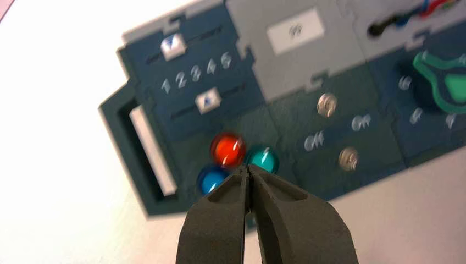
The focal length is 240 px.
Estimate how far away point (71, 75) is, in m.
0.221
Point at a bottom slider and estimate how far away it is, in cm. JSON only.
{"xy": [207, 100], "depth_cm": 21.3}
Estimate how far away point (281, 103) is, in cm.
21.7
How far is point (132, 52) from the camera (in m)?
0.215
